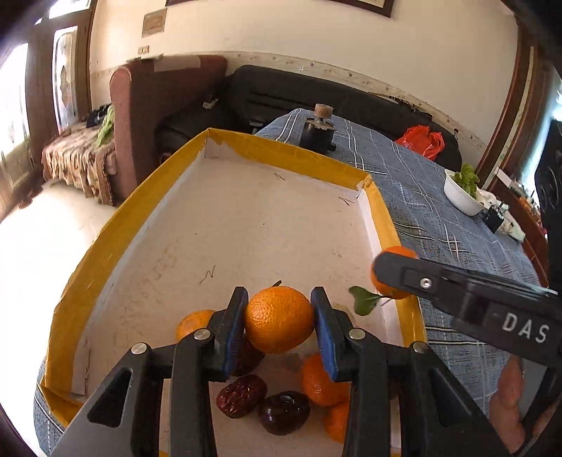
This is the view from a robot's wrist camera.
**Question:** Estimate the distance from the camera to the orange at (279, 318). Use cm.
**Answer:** 9.3 centimeters.

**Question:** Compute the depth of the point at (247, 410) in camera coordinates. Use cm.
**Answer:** 8.8 centimeters.

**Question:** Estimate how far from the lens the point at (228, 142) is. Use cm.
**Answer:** 26.2 centimeters.

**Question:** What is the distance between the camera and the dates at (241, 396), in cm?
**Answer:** 9.2 centimeters.

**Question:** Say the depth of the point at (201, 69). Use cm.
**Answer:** 107.0 centimeters.

